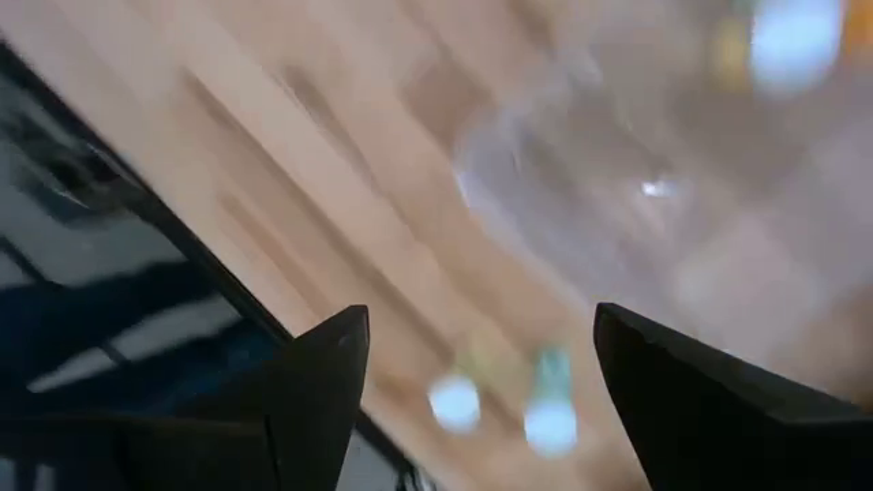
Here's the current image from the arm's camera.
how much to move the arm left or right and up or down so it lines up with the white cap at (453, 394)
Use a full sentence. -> 1 centimetre to the left and 10 centimetres down should do it.
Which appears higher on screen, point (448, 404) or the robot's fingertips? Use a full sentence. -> In the photo, the robot's fingertips appear higher than point (448, 404).
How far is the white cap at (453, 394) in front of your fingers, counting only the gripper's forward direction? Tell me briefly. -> Something like 10 centimetres.
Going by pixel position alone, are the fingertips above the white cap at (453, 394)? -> Yes.
